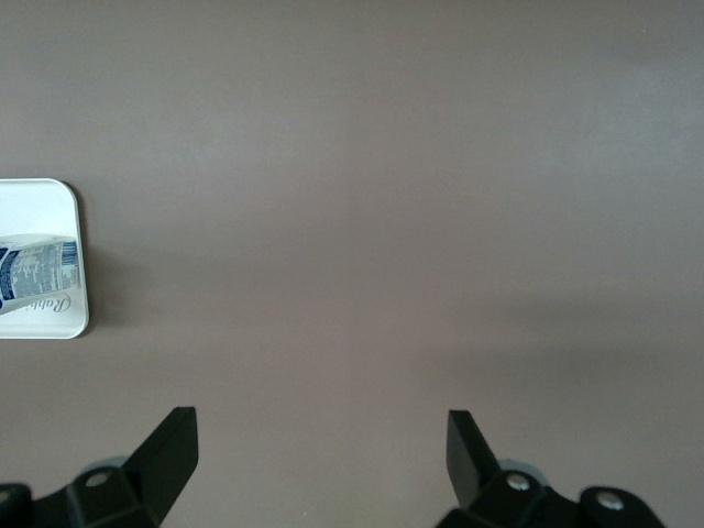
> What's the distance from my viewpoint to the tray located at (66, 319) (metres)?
~0.592 m
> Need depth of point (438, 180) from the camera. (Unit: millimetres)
~543 mm
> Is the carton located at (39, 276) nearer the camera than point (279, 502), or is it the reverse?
the carton located at (39, 276)
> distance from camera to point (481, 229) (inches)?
~21.6 in
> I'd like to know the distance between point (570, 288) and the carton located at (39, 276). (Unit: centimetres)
~68.2 cm
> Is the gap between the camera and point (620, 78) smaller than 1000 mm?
yes
